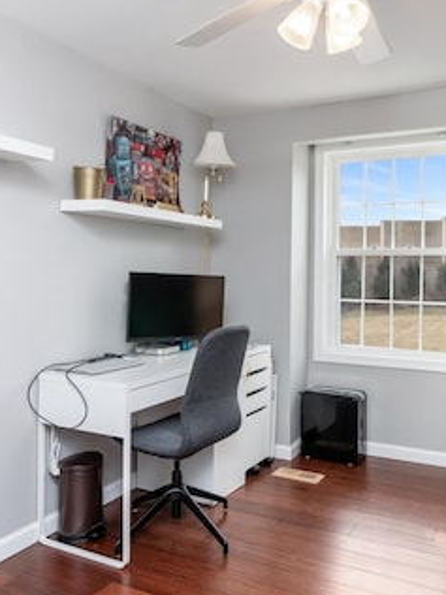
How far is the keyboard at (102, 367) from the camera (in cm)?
268.0
